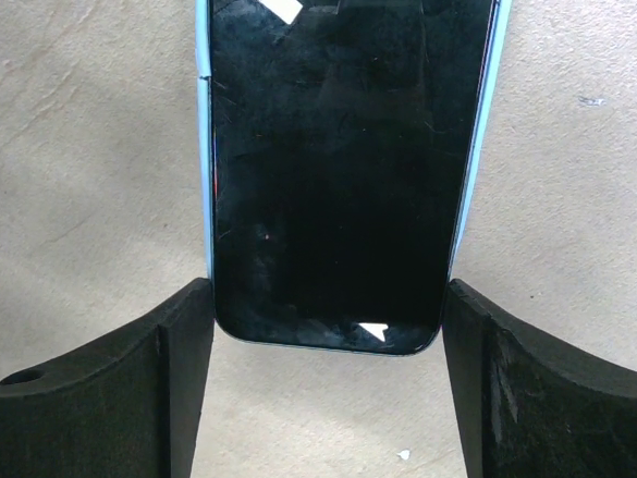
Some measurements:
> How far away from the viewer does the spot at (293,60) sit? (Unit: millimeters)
121 mm
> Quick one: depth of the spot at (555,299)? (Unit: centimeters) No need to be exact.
16 cm
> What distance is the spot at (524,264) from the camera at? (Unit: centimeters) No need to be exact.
16 cm
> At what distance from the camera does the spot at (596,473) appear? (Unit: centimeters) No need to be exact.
6 cm
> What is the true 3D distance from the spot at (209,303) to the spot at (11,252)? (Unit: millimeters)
83 mm
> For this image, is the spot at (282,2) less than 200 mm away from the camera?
yes
